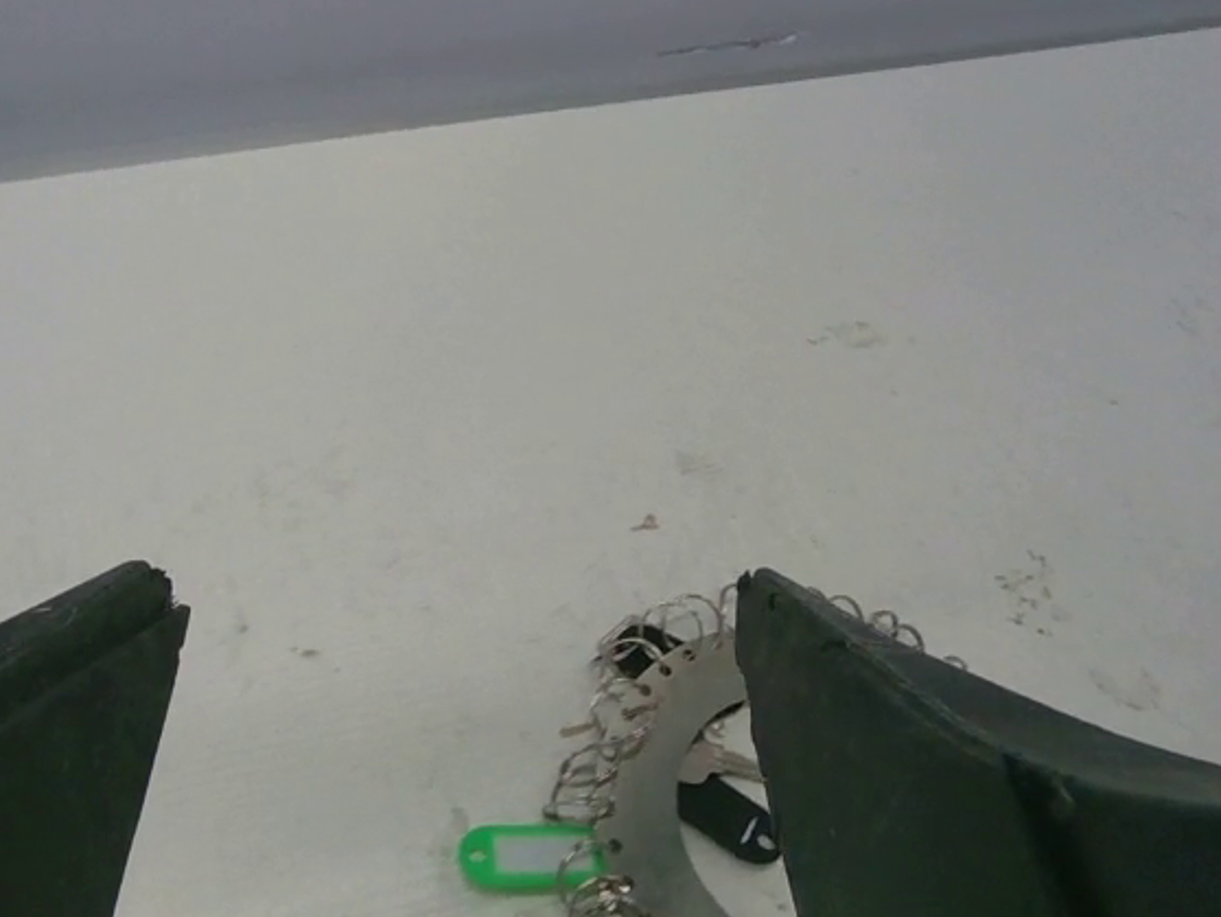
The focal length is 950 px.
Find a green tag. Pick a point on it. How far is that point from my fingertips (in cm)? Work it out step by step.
Where the fingertips would meet: pixel (450, 583), depth ≈ 14.9 cm
Green tag: pixel (510, 856), depth ≈ 29.6 cm
Forward = object depth - fingertip depth = 29.6 - 14.9 = 14.7 cm
Right of the fingertips ≈ 1.4 cm
Down from the fingertips ≈ 10.2 cm
Straight-line distance = √(forward² + right² + down²) = √(14.7² + 1.4² + 10.2²) = 17.9 cm
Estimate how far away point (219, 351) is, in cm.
42.4
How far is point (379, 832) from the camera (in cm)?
30.3
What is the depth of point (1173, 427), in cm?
42.8
